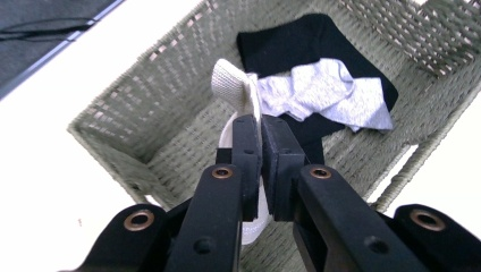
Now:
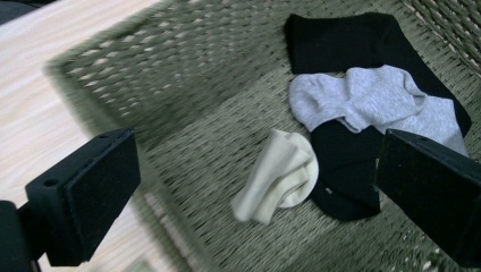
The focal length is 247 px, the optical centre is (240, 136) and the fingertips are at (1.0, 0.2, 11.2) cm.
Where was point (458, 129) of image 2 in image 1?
[383, 103]
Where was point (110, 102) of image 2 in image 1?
[113, 135]
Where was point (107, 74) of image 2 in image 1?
[105, 119]
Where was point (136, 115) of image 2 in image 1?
[134, 138]
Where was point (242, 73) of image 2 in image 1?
[208, 88]
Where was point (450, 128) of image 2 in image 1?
[377, 103]
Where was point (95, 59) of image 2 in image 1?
[96, 113]
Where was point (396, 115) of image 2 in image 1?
[330, 101]
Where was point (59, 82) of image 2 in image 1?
[77, 135]
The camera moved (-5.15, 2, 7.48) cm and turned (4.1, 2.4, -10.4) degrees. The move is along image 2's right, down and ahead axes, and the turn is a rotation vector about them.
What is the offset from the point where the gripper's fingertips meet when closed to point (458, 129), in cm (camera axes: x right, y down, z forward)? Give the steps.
In image 1: (383, 103)
Lens distortion: small
Without the rotation = (383, 103) rotated by (-4.1, -2.4, 10.4) degrees = (371, 146)
Parallax in x = 371 - 458 = -87 px
Pixels from centre = 371 - 240 = 131 px
Depth = (focal length · move right - pixels from centre · move ahead) / parallax = (247 · (-5.15) - 131 · 7.48) / (-87) = (-1272.05 - 979.88) / (-87) = -2251.93 / (-87) = 25.9 cm
Right of the camera ≈ 23.1 cm
Down from the camera ≈ -0.7 cm
From the fingertips = (right, down, depth) - fingertips = (23.1, -0.7, 25.9) - (1.0, 0.2, 11.2) = (22.1, -0.9, 14.7) cm
Would the fingertips close on that exact spot? no
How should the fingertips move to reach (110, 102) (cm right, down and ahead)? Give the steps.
In image 1: (113, 135)
Lens distortion: small
Without the rotation = (113, 135) rotated by (-4.1, -2.4, 10.4) degrees = (101, 128)
Parallax in y = 128 - 102 = 26 px
Pixels from centre = 128 - 136 = -8 px
Depth = (focal length · move down - pixels from centre · move ahead) / parallax = (247 · 2 - (-8) · 7.48) / 26 = (494 - (-59.84)) / 26 = 553.84 / 26 = 21.3 cm
Right of the camera = (x - centre x) · depth / focal length = (110 - 240) · 21.3 / 247 = -11.2 cm
Down from the camera = (y - centre y) · depth / focal length = (102 - 136) · 21.3 / 247 = -2.9 cm
From the fingertips = (right, down, depth) - fingertips = (-11.2, -2.9, 21.3) - (1.0, 0.2, 11.2) = (-12.2, -3.1, 10.1) cm
Would the fingertips close on that exact spot? no
